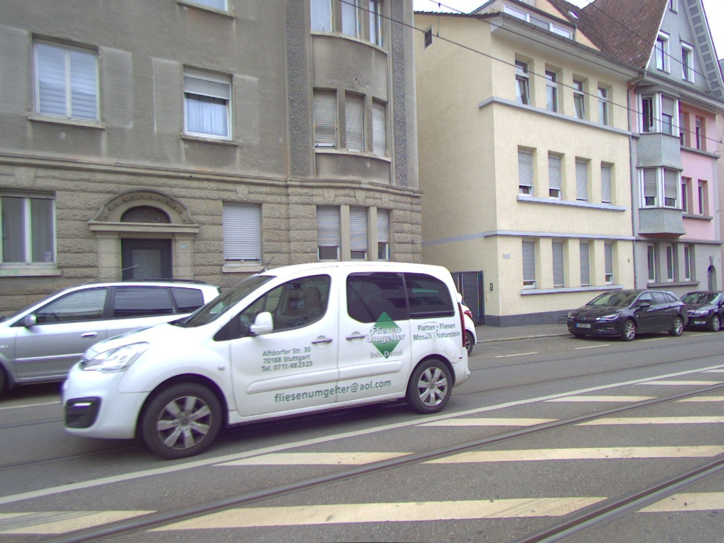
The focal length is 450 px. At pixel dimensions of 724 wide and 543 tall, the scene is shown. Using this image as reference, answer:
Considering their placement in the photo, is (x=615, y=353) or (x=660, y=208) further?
(x=660, y=208)

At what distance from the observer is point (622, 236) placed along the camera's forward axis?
1948cm

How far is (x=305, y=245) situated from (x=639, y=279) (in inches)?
645

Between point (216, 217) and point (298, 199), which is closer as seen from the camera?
point (216, 217)

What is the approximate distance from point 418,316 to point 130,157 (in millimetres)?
8726

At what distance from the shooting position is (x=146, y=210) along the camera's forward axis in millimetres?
11003

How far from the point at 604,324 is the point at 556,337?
1.36m

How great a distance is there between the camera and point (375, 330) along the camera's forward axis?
4.90 meters

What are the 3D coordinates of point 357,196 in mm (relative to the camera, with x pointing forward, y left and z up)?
(13009, 114, 2110)

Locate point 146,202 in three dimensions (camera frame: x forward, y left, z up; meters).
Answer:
(11.08, 5.26, 1.61)

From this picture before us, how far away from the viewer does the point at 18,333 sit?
614 centimetres

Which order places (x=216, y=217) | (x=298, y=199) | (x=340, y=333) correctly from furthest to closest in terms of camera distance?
(x=298, y=199) > (x=216, y=217) > (x=340, y=333)

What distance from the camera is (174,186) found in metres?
11.1

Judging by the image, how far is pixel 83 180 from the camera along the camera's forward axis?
1017cm

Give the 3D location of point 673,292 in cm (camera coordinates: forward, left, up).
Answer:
(2167, -1550, -99)

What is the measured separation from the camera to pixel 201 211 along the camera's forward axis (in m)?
11.4

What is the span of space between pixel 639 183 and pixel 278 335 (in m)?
21.3

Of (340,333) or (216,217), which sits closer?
(340,333)

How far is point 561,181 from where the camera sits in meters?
17.8

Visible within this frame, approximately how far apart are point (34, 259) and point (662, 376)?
41.1 ft

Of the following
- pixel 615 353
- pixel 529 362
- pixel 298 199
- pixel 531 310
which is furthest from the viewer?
pixel 531 310

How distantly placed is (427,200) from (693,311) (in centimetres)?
1066

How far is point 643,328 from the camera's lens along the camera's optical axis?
43.2ft
